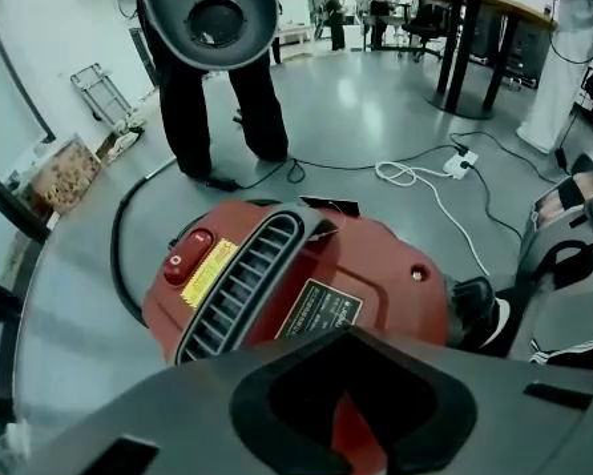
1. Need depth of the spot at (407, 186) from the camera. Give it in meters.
0.727 m.
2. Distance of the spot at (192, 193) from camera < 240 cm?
Yes.
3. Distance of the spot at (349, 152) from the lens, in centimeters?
92.9 cm.
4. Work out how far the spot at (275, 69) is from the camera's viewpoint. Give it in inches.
90.6 in.
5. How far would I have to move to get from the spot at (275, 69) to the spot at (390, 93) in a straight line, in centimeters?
184.0 cm.
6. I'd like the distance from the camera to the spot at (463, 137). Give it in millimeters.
830 mm.
